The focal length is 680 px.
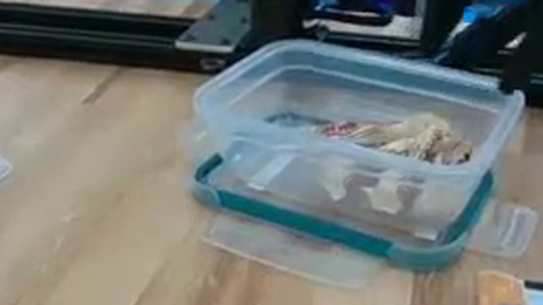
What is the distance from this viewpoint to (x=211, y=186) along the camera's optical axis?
1.378 ft

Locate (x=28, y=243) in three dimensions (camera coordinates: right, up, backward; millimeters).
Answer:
(-136, -52, -395)

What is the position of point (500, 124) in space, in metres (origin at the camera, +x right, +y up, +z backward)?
(0.129, 0.016, -0.374)

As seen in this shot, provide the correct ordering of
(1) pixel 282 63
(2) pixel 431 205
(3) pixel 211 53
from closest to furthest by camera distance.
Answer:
(2) pixel 431 205
(1) pixel 282 63
(3) pixel 211 53

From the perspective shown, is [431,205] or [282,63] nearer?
[431,205]

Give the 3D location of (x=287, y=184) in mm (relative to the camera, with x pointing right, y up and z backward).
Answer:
(10, -20, -401)

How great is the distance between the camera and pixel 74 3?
2.368ft

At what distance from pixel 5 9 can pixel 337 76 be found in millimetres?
359

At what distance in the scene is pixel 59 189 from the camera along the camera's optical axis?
44.3 centimetres

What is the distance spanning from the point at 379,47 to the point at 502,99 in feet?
0.607

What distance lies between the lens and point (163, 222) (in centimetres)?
40.7

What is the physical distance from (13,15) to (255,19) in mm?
241

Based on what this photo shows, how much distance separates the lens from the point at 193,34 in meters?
0.598

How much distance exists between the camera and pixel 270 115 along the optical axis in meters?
0.480

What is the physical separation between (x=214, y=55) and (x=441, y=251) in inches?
11.42

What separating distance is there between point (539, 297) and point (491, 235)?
0.060 m

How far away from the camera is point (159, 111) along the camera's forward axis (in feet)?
1.758

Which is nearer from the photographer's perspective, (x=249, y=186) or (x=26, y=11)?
(x=249, y=186)

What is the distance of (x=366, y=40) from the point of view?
57.7 cm

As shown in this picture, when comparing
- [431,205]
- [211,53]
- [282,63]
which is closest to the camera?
[431,205]

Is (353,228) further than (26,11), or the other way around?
(26,11)

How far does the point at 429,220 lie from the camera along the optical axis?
0.368 meters

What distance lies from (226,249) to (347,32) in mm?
279
